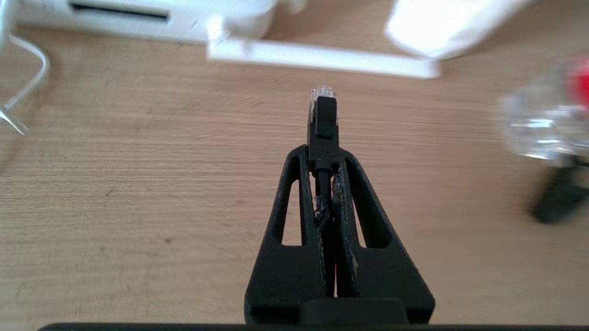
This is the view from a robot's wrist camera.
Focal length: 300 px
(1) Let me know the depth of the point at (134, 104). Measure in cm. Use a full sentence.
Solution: The camera sees the point at (134, 104) at a depth of 22.3 cm.
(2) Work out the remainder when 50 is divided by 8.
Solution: The remainder is 2.
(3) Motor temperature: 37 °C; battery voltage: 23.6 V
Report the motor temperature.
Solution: The motor temperature is 37 °C.
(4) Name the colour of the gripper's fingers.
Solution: Black.
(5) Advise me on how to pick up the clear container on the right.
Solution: Grip its sides gently, without squeezing.
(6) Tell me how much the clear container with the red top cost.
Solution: I can't tell what it cost from a photo.
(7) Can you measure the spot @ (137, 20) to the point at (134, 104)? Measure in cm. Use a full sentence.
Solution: The spot @ (137, 20) and the point at (134, 104) are 6.1 cm apart.
